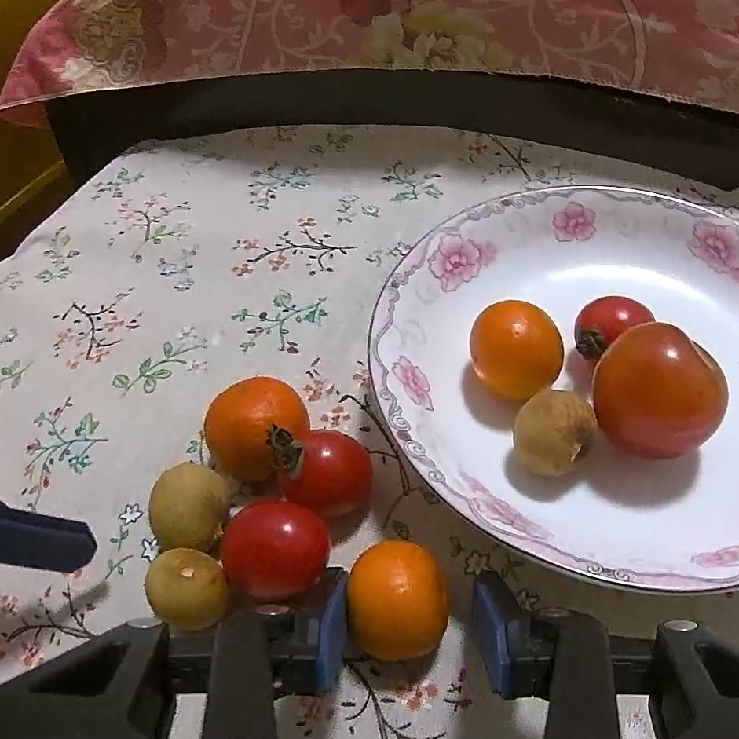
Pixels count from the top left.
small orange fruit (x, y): <398, 598>
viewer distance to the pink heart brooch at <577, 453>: Not in view.
